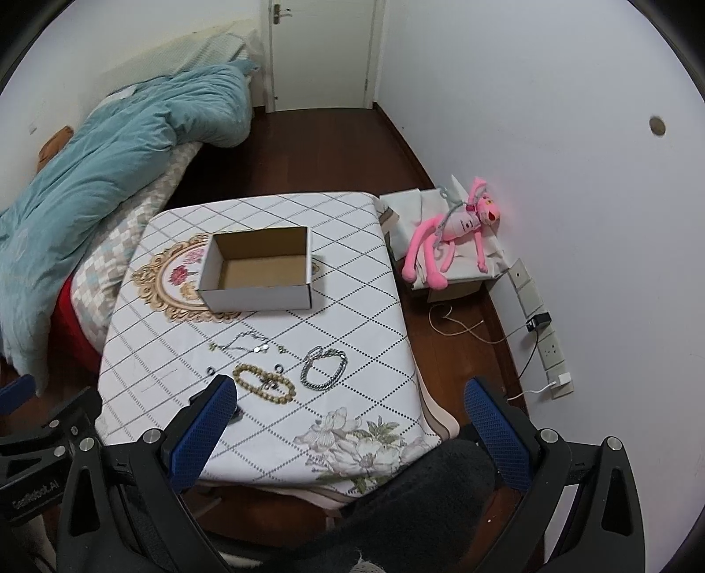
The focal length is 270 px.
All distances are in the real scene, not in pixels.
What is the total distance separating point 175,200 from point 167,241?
1006 mm

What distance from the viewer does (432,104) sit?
1050 millimetres

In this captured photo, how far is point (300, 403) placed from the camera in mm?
362

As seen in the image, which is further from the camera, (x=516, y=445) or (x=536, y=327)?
(x=536, y=327)

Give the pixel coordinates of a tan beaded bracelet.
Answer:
(265, 384)

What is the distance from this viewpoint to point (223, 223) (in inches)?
21.02

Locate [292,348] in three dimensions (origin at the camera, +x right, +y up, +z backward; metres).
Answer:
(-0.088, -0.074, -0.404)

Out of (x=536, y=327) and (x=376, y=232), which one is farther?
(x=536, y=327)

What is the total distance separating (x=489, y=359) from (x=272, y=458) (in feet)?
2.72

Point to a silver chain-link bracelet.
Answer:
(324,368)

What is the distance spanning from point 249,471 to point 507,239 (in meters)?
0.92

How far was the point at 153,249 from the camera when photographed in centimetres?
48.9

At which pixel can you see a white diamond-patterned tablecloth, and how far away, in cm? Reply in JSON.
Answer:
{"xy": [353, 273], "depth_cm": 48.4}

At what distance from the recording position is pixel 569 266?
1.728 feet

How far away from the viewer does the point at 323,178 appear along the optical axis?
1.34 meters

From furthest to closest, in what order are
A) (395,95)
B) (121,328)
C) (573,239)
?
(395,95), (573,239), (121,328)

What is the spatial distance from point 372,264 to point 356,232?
0.283 ft

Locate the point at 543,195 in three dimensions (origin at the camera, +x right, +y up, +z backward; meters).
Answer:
(0.533, 0.288, -0.572)

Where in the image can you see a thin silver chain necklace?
(247, 344)

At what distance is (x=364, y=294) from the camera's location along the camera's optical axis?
46.4 cm

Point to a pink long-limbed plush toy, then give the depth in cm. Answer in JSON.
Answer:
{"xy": [449, 229], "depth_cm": 85.8}

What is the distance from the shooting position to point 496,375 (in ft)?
2.77
